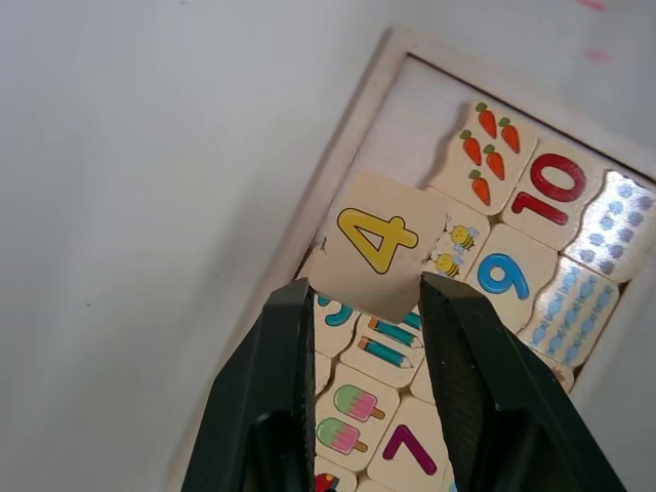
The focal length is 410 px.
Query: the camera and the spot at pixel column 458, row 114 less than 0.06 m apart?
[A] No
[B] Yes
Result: A
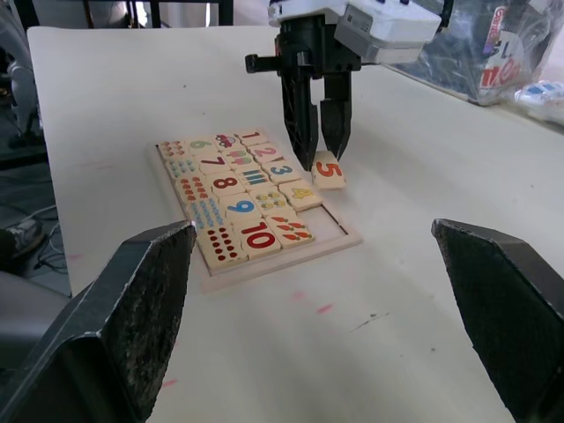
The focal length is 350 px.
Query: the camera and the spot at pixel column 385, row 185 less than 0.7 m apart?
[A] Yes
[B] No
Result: A
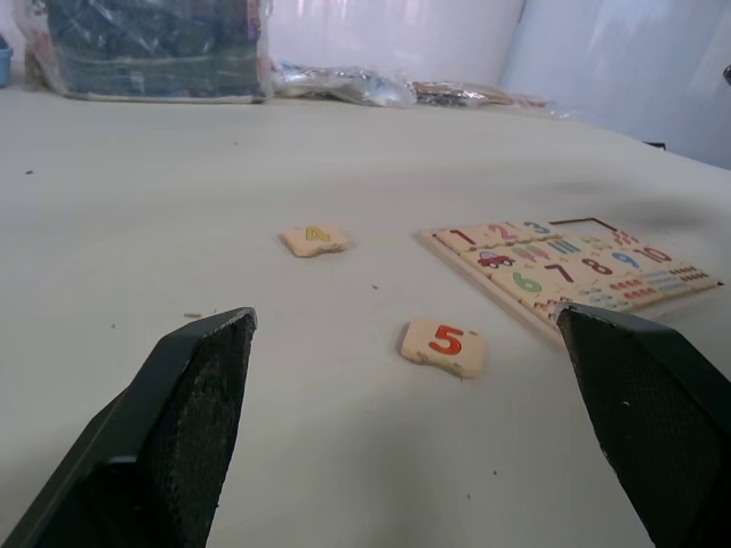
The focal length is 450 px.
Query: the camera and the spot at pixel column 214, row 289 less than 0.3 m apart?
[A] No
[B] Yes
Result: B
